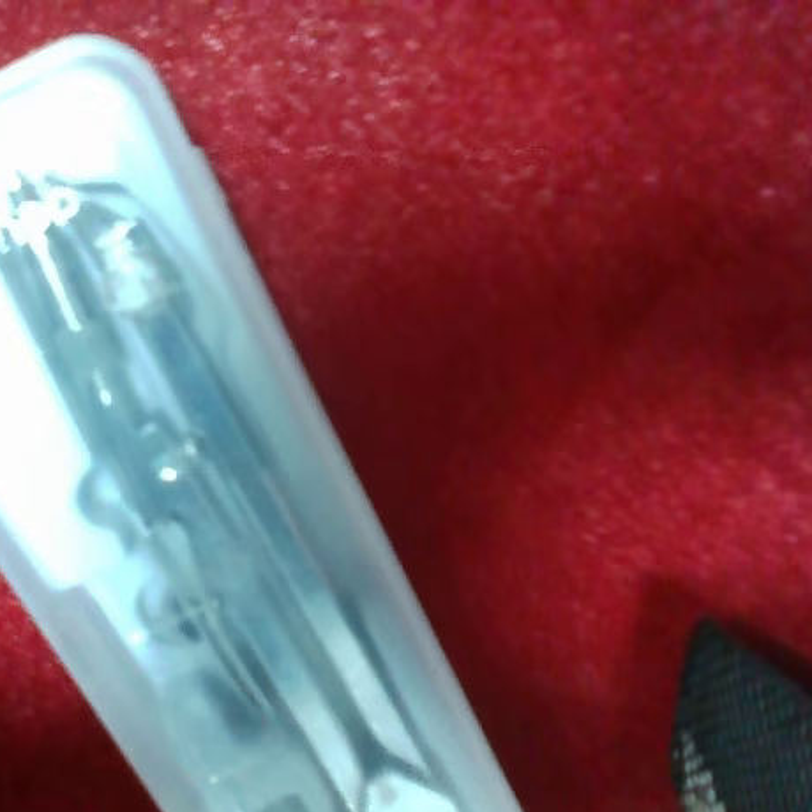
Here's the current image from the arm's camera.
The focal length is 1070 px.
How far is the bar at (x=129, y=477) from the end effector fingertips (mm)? approximately 37 mm
